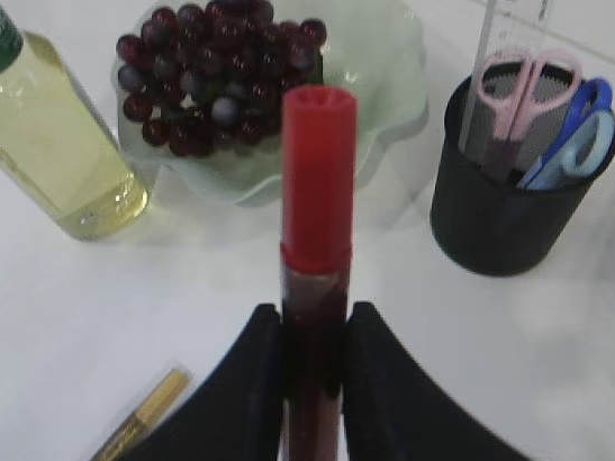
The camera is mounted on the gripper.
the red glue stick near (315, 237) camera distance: 9.8 cm.
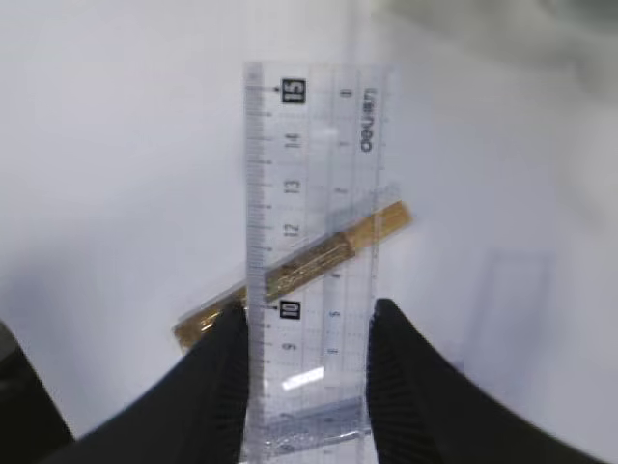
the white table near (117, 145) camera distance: 24.0 cm.
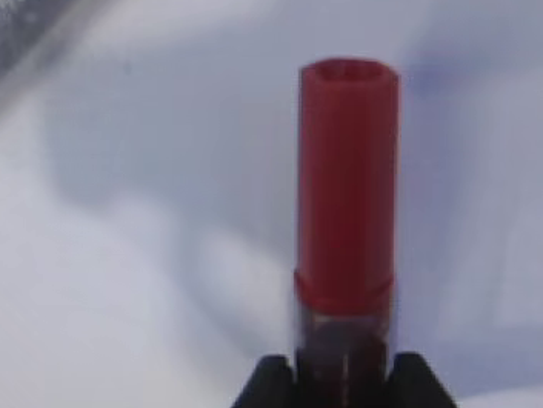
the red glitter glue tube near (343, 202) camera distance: 9.4 cm.
